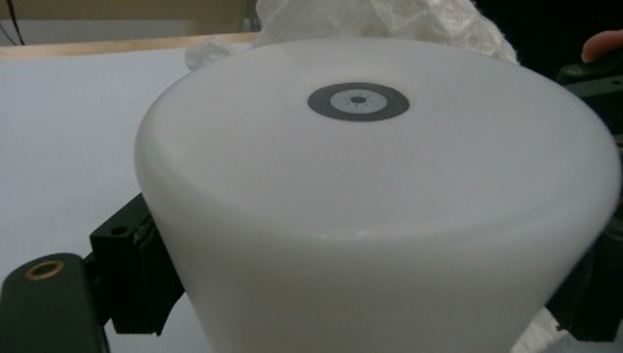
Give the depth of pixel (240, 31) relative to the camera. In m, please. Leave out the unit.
1.823
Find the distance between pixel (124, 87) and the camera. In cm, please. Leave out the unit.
29.9
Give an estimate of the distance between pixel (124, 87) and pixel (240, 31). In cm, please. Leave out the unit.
171.1
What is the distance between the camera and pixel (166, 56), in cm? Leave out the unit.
37.3
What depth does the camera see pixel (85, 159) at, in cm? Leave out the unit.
21.4
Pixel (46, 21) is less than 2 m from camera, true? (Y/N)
Y
